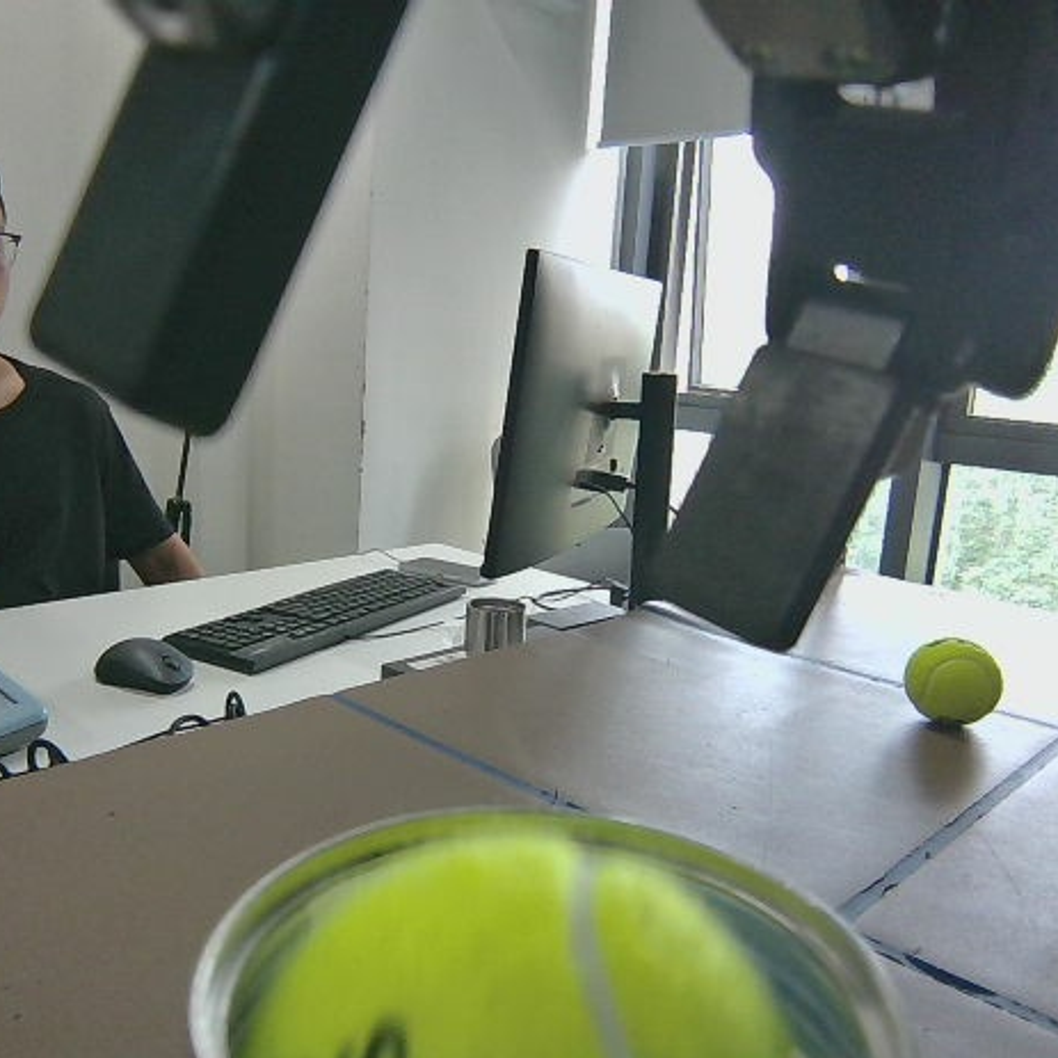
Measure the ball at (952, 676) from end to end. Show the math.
Real size ≈ 6.2 cm
Edge pixels: (952, 638), (952, 723)
Apparent size = 723 - 638 = 85 px
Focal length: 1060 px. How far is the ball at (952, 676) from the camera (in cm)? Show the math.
Depth = focal length * real size / apparent size = 1060 * 6.2 / 85 = 77.3 cm
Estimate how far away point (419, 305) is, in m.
2.449
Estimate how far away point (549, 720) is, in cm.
77.3
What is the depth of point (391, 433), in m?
2.457
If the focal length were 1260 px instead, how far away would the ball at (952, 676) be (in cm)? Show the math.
Depth = focal length * real size / apparent size = 1260 * 6.2 / 85 = 91.9 cm
